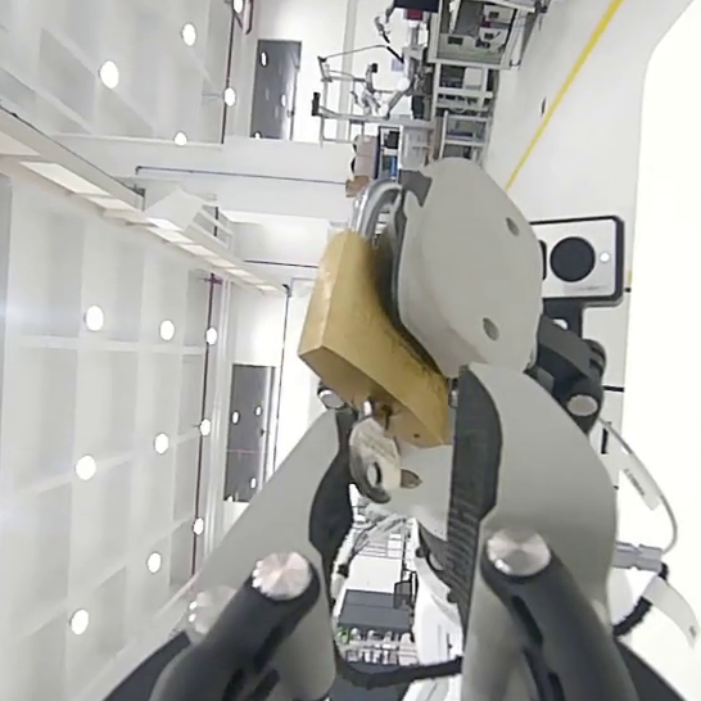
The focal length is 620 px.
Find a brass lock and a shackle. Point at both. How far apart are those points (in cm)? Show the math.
Brass lock: pixel (366, 347), depth ≈ 15.5 cm
Shackle: pixel (378, 204), depth ≈ 16.8 cm
Gap across the image ≈ 4.0 cm
Depth gap = 16.8 - 15.5 = 1.3 cm
Straight-line distance = √(gap across the image² + depth gap²) = √(4.0² + 1.3²) = 4.2 cm
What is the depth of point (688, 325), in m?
0.495
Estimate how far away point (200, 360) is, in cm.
722.8
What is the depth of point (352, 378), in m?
0.154
